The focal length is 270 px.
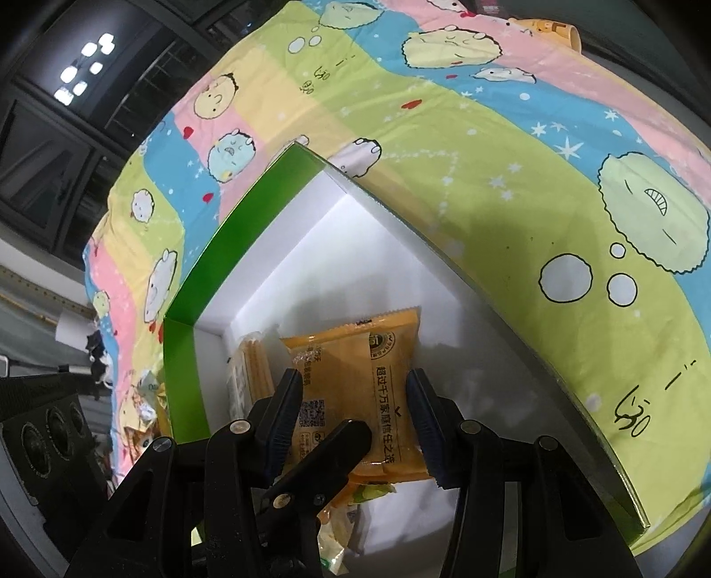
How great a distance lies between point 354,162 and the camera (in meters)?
0.247

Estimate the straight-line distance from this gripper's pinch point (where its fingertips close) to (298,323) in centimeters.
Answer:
9.2

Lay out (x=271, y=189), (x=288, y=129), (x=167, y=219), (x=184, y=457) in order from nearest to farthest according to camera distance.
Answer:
1. (x=184, y=457)
2. (x=271, y=189)
3. (x=288, y=129)
4. (x=167, y=219)

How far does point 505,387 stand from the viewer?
4.61 inches

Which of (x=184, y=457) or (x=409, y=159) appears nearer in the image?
(x=184, y=457)

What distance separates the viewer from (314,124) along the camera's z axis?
33.3 cm

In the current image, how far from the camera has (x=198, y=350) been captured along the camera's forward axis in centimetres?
22.5

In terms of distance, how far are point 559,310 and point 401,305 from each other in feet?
0.314

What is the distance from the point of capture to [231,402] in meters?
0.193

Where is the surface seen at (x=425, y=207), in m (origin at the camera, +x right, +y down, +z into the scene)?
(0.052, -0.071, 0.188)

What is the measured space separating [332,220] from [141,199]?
51.8 cm

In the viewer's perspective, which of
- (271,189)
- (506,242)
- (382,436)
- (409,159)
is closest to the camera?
(382,436)

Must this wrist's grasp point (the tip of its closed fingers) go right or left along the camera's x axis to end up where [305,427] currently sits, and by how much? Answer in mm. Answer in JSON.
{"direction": "left", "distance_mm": 24}

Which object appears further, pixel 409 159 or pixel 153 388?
pixel 153 388

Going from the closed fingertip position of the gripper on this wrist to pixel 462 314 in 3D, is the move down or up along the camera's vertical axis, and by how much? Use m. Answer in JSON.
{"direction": "up", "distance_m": 0.031}

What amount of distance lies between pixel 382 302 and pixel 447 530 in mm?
144

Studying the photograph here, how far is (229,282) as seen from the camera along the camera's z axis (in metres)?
0.222

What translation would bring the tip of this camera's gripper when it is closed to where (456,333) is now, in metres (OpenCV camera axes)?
(0.055, -0.021, 0.012)

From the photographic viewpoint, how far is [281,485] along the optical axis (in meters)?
0.073

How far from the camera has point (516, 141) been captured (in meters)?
0.166

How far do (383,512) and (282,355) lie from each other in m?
0.133

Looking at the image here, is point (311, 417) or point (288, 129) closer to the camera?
point (311, 417)

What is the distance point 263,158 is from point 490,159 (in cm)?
34.8

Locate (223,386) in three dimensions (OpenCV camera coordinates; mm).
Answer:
(-115, 72, 217)

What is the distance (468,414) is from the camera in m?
0.122

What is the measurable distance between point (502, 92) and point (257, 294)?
328 millimetres

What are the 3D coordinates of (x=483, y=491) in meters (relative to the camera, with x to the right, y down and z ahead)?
(0.031, 0.045, 0.050)
